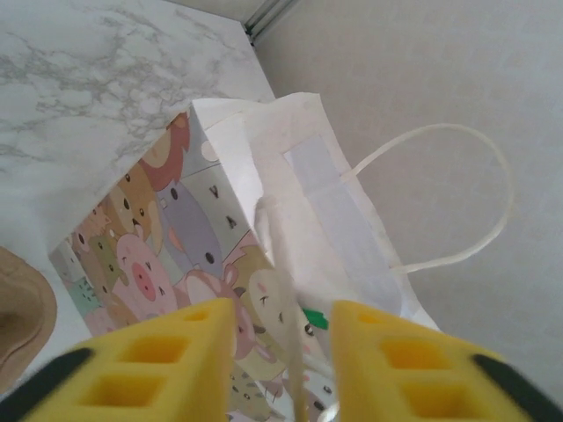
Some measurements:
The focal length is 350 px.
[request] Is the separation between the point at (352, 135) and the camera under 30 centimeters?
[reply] No
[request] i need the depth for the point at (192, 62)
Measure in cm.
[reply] 56.3
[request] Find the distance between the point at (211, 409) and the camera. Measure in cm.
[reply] 7.6
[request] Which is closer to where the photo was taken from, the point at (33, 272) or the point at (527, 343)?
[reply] point at (33, 272)
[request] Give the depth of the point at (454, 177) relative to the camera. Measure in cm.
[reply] 61.1
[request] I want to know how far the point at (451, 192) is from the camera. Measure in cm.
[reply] 61.9
